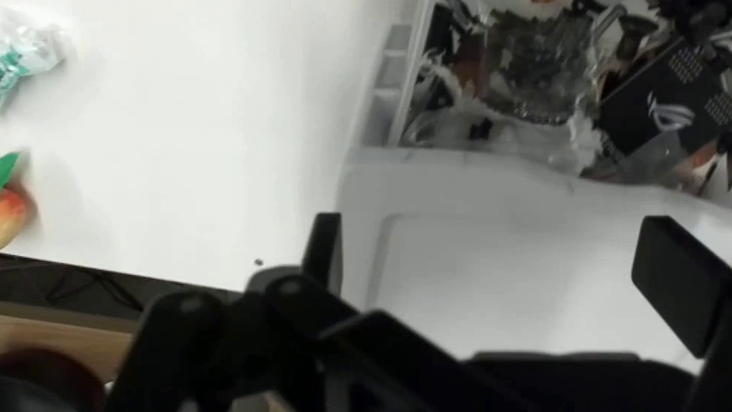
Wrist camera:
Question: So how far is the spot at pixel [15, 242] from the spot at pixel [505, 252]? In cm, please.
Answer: 45 cm

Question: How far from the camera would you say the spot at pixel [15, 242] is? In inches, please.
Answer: 19 in

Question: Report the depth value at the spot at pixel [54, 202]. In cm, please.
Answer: 45 cm

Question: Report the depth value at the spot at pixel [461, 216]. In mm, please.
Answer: 197 mm

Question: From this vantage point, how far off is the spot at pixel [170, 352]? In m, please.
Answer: 0.09 m

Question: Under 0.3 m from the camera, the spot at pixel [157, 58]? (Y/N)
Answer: N

